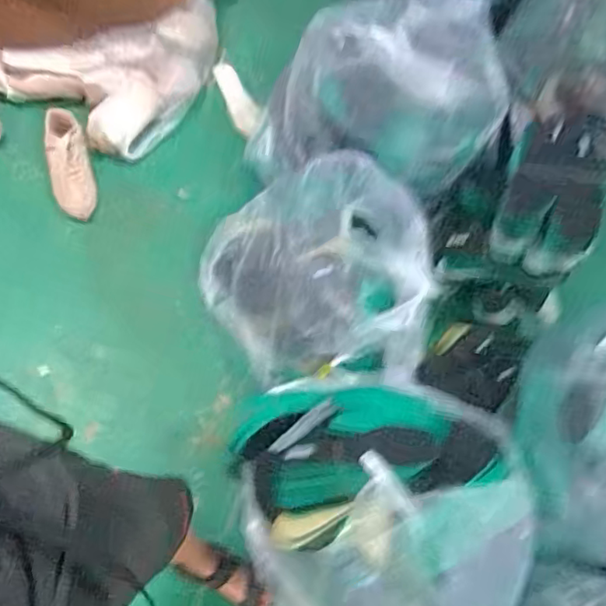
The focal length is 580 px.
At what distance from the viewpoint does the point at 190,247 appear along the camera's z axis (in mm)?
1482

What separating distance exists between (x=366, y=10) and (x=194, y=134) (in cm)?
46.7

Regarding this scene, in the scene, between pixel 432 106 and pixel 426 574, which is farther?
pixel 432 106

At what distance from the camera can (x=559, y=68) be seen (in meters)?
1.36

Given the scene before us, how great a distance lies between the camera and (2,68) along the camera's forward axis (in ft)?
4.87

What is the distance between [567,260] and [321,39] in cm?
67.8

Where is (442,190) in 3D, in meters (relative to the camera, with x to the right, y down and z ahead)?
(0.275, -0.213, 1.348)

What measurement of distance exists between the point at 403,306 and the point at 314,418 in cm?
30.7

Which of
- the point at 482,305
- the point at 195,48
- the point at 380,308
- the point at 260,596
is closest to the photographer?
the point at 260,596

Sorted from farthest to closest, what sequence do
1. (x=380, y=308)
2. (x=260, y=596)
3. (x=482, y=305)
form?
(x=482, y=305) → (x=380, y=308) → (x=260, y=596)

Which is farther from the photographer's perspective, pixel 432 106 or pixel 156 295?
pixel 156 295

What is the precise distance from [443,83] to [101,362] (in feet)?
2.94

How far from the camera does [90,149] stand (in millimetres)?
1479

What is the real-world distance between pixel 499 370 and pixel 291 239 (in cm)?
50.1

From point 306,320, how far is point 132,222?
55.0cm

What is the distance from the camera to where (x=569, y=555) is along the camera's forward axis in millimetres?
1081

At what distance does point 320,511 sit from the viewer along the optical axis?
0.87 m

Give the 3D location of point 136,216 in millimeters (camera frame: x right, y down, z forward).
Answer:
(-425, -202, 1484)

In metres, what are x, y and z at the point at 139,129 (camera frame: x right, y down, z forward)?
(-0.424, -0.416, 1.545)

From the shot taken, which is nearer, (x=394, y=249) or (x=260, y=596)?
(x=260, y=596)

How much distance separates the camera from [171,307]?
4.616 feet

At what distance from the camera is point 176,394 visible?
129.8 cm

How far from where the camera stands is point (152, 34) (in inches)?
58.97
